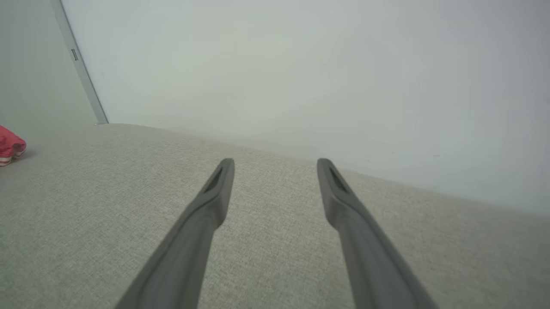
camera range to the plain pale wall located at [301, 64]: 0.40 meters
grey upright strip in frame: yep
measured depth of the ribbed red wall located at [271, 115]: no ribbed red wall in view
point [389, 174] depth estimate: 0.42 meters
